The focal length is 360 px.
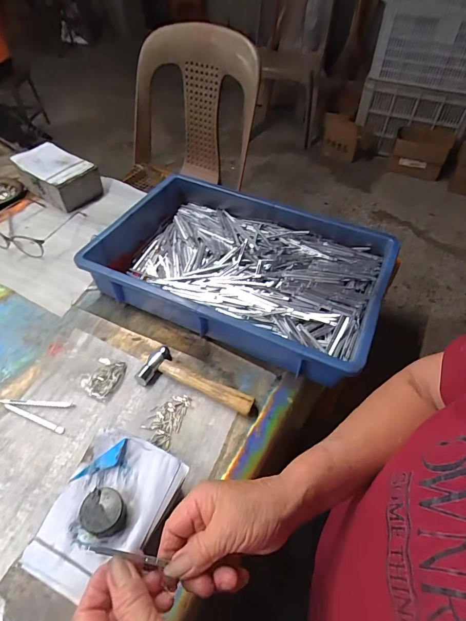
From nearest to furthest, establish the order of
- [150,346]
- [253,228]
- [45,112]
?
[150,346]
[253,228]
[45,112]

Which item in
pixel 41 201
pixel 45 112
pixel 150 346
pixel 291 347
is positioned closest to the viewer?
pixel 291 347

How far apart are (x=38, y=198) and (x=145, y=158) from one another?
455 mm

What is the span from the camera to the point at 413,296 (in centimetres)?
124.5

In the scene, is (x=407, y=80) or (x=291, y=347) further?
(x=407, y=80)

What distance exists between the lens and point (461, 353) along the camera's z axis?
297 millimetres

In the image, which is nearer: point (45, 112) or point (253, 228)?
point (253, 228)

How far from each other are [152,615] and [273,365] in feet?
1.037

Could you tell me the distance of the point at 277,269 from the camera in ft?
1.875

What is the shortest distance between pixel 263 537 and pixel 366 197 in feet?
5.121

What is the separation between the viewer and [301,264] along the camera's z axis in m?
0.574

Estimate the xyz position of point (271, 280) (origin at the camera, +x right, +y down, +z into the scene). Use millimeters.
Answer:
(60, -46, 564)

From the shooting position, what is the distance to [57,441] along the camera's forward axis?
0.429 metres

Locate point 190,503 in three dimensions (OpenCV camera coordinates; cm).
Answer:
(-3.3, 15.2, 28.6)

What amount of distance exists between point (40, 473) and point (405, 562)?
0.369 m

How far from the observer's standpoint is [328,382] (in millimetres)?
468

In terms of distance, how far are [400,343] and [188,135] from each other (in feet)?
2.981

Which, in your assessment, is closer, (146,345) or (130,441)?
(130,441)

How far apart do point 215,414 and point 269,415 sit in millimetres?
69

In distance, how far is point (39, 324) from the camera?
0.544 m

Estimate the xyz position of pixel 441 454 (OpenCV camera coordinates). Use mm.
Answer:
(138, 96, 240)

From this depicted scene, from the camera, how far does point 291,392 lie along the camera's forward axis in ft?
1.598

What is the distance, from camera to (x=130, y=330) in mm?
542
